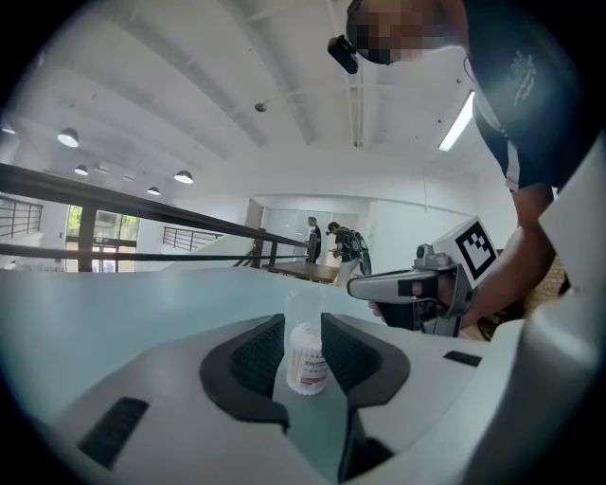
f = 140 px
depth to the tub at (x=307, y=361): 0.12m
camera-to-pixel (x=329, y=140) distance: 2.94m
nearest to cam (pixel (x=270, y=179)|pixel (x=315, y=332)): Pixel (x=315, y=332)
